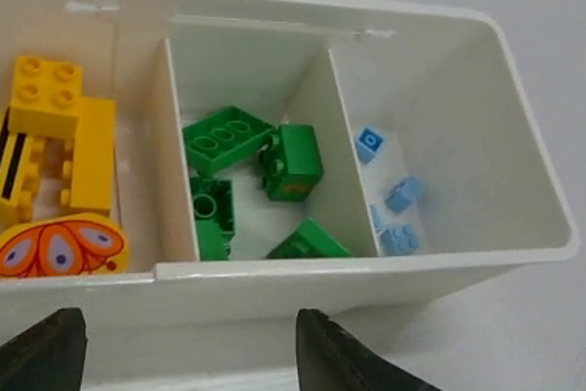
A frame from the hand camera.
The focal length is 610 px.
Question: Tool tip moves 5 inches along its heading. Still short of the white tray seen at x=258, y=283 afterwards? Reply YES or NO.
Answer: NO

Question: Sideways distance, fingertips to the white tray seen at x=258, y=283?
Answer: Right 2.0 centimeters

